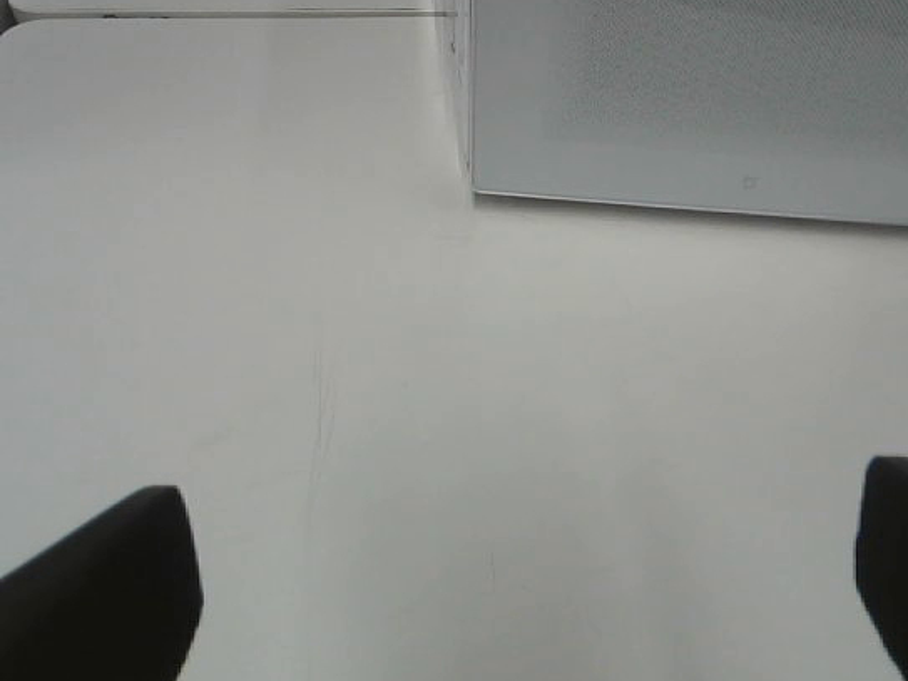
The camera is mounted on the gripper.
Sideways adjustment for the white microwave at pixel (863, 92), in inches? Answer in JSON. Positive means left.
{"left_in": -7.8}
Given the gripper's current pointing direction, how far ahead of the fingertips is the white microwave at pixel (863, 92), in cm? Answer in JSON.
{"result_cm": 39.4}
